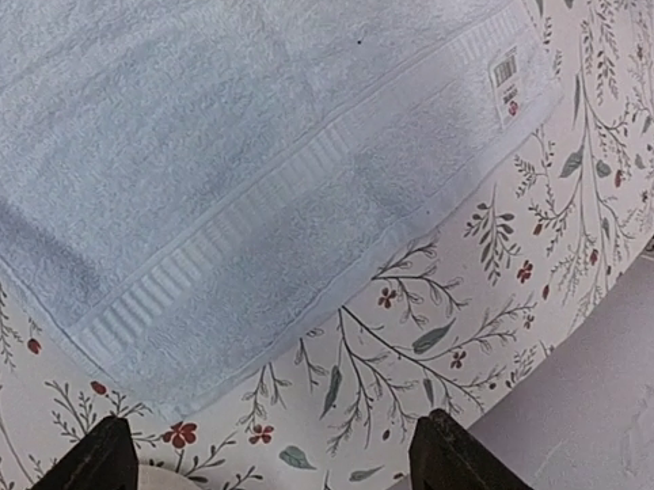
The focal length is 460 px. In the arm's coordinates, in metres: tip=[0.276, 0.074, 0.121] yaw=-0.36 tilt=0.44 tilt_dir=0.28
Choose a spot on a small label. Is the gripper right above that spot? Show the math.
Small label: pixel (508, 83)
Spot straight below the gripper: (178, 277)
Gap right in the image ~ 0.205 m
Gap up in the image ~ 0.091 m
Image right, in the arm's axes = (cos(yaw), sin(yaw)) = (cos(-0.36), sin(-0.36)) = (0.936, -0.352)
Image up, in the arm's axes = (-sin(yaw), cos(yaw)) = (0.352, 0.936)
Move = gap right * image right + gap up * image up = 0.205 * (0.936, -0.352) + 0.091 * (0.352, 0.936) = (0.224, 0.013) m
Target = tip + move = (0.276, 0.074) + (0.224, 0.013) = (0.500, 0.087) m
Distance to move = sqrt(0.224**2 + 0.013**2) = 0.224 m
Lined up (within 0.02 m)? 0.224 >= 0.02, so no
